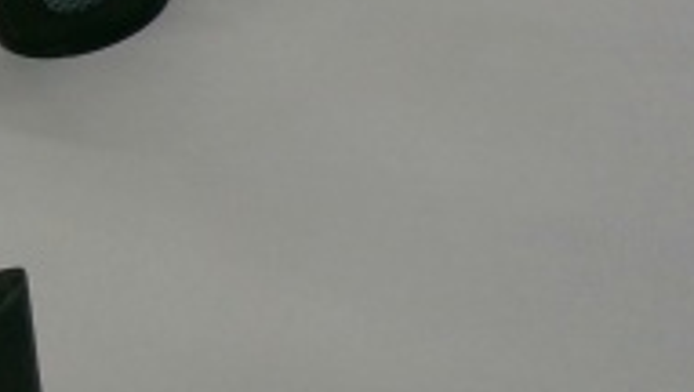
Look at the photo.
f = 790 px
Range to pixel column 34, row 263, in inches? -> 10.2
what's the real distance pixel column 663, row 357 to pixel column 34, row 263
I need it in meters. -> 0.194
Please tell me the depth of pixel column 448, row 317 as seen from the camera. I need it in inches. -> 8.8
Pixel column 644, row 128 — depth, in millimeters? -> 268
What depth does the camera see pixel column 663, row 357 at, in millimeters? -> 205
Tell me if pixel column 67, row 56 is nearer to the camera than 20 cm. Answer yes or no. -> No.
